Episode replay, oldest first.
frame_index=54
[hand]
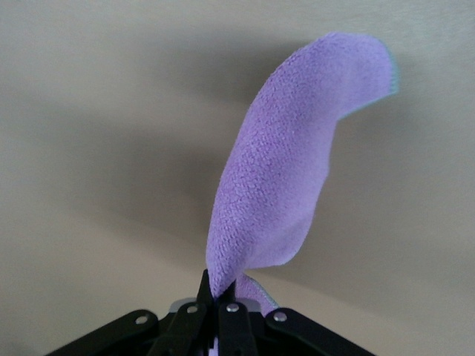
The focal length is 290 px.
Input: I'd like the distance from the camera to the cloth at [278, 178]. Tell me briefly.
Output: About 13.8 cm.
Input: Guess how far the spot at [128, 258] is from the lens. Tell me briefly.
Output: About 35.3 cm from the camera.
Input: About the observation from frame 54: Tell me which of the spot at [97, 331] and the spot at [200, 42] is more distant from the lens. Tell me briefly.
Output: the spot at [200, 42]
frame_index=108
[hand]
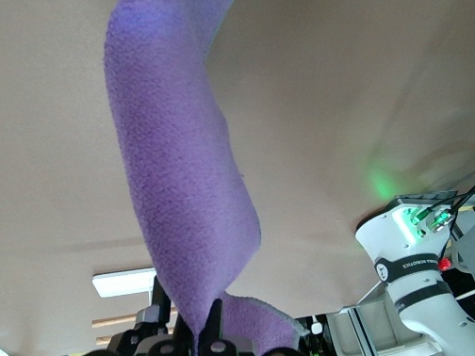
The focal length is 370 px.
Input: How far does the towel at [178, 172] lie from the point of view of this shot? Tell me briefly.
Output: Around 12.9 cm.
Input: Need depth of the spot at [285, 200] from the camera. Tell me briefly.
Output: Roughly 68.3 cm from the viewpoint.
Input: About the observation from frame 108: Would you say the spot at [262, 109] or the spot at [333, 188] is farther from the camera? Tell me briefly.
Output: The spot at [333, 188] is further away.
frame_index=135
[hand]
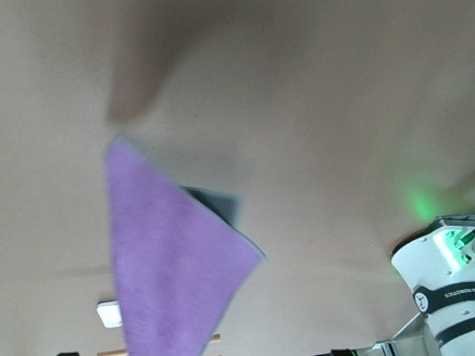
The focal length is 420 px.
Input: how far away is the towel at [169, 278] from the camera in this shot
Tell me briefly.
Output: Approximately 38.3 cm.
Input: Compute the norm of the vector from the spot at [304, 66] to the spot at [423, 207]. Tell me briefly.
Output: Somewhere around 40.1 cm.
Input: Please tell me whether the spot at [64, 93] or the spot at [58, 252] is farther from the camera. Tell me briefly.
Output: The spot at [58, 252].
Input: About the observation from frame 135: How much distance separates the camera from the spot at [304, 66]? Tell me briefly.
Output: I'd say 46.9 cm.
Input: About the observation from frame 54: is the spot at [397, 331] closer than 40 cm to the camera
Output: Yes
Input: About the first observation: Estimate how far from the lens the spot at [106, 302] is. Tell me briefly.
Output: The camera is 40.6 cm from the spot at [106, 302].
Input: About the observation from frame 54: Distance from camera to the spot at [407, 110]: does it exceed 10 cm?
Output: Yes
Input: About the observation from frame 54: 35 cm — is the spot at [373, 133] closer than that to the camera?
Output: Yes
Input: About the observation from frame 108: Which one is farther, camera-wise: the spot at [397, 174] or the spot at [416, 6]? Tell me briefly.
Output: the spot at [397, 174]
